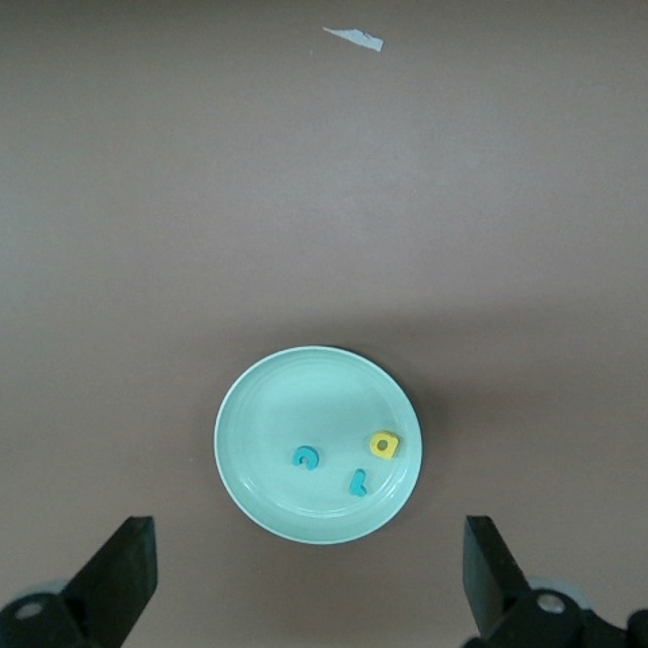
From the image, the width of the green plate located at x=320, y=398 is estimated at 197 millimeters.
